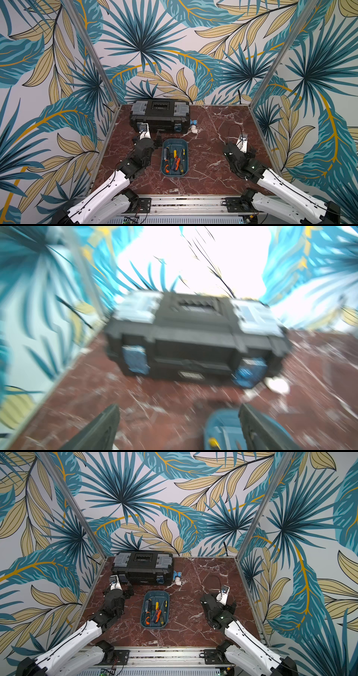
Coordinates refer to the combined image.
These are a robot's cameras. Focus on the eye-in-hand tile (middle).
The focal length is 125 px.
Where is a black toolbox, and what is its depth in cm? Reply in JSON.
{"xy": [193, 338], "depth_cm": 25.0}
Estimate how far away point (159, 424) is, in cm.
29.3
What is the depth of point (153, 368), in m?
0.310
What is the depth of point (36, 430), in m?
0.273
